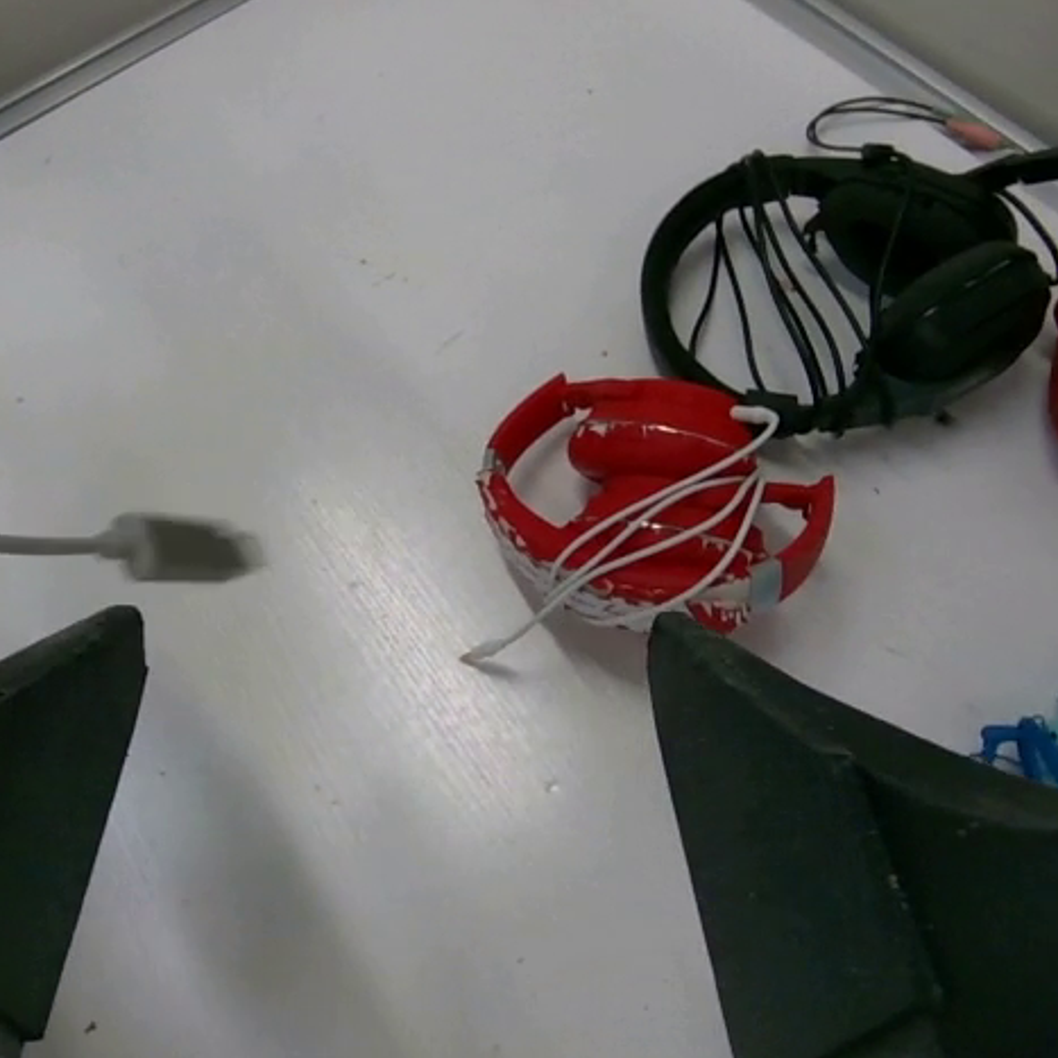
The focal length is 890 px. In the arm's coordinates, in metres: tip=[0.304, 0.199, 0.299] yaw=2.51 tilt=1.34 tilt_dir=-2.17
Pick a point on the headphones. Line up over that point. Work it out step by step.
Headphones: pixel (667, 538)
Spot straight below the gripper: (503, 840)
Gap right in the image ~ 0.075 m
Gap up in the image ~ 0.106 m
Image right, in the arm's axes = (cos(yaw), sin(yaw)) = (cos(2.51), sin(2.51)) = (-0.807, 0.590)
Image up, in the arm's axes = (-sin(yaw), cos(yaw)) = (-0.590, -0.807)
Move = gap right * image right + gap up * image up = 0.075 * (-0.807, 0.590) + 0.106 * (-0.590, -0.807) = (-0.123, -0.041) m
New position = tip + move = (0.304, 0.199) + (-0.123, -0.041) = (0.181, 0.158) m
Length of the move = sqrt((-0.123)**2 + (-0.041)**2) = 0.130 m
Lined up before moving (within 0.02 m)? 0.130 >= 0.02, so no
